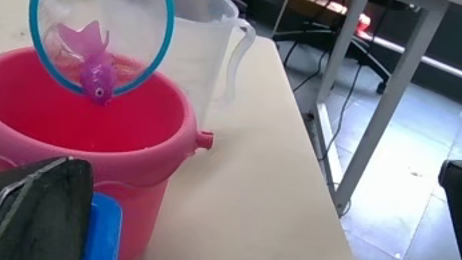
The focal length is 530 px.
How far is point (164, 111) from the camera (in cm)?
28.5
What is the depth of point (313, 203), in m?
0.418
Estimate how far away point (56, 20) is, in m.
0.243
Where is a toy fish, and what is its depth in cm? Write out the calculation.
Pixel: (87, 43)
Opposite edges: (81, 29), (111, 96)
Apparent size = sqrt((111 - 81)**2 + (96 - 29)**2) = 73 px
True size ~ 3.4 cm
Depth = focal length * true size / apparent size = 530 * 3.4 / 73 = 24.7 cm
